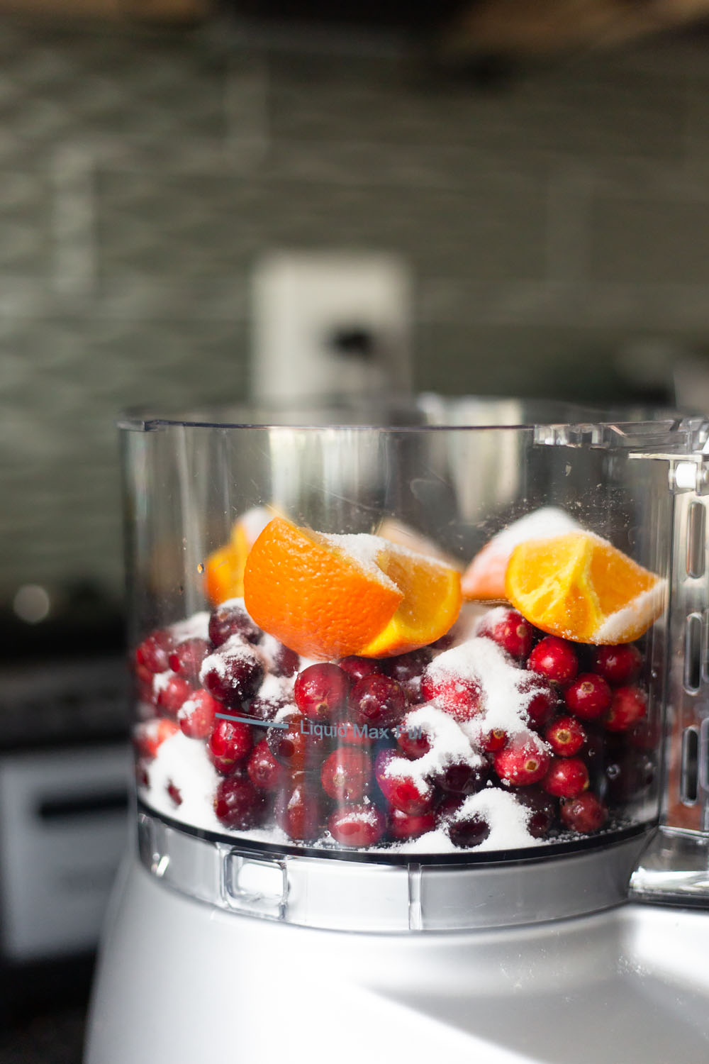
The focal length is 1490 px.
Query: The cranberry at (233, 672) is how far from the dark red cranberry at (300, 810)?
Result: approximately 1.8in
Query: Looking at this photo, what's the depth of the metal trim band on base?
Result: approximately 17.9in
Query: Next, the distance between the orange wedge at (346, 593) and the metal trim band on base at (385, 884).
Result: approximately 3.6in
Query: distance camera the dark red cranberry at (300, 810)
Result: approximately 18.1in
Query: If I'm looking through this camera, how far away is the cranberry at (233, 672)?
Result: approximately 18.2in
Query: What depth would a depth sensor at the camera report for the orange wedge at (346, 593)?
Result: approximately 17.3in
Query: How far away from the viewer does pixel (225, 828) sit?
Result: approximately 18.5in
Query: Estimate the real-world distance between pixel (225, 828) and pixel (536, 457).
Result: approximately 6.0in
